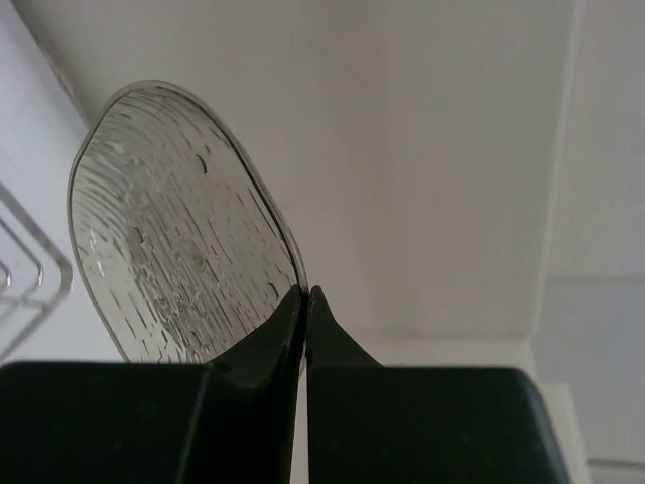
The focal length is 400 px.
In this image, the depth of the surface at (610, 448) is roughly eighty-two centimetres.
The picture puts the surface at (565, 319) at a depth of sixty-one centimetres.
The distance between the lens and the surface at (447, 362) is sixty-one centimetres.
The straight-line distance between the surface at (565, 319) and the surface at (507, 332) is ten centimetres.
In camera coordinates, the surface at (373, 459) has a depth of three centimetres.
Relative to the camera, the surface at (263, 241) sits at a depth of sixteen centimetres.
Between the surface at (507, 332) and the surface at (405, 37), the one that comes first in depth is the surface at (405, 37).
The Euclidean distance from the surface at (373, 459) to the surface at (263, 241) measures fourteen centimetres.
